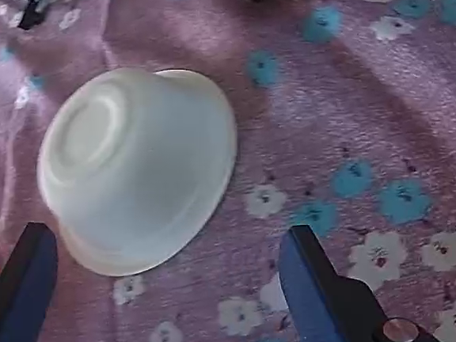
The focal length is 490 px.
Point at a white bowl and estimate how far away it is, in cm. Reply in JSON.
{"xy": [135, 159], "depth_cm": 23.6}
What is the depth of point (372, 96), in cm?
21.5
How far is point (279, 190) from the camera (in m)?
0.224
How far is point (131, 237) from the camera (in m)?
0.246
